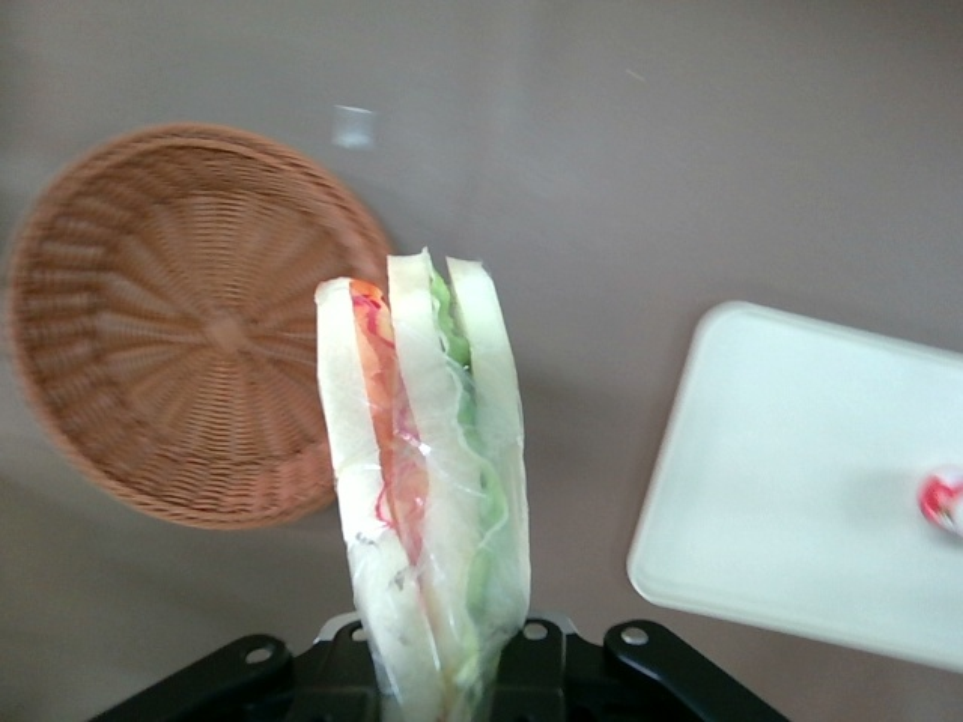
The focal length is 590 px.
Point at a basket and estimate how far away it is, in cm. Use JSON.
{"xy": [172, 259], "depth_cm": 45.1}
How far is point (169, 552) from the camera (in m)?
0.506
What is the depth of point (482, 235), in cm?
45.8
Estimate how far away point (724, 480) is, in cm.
49.2
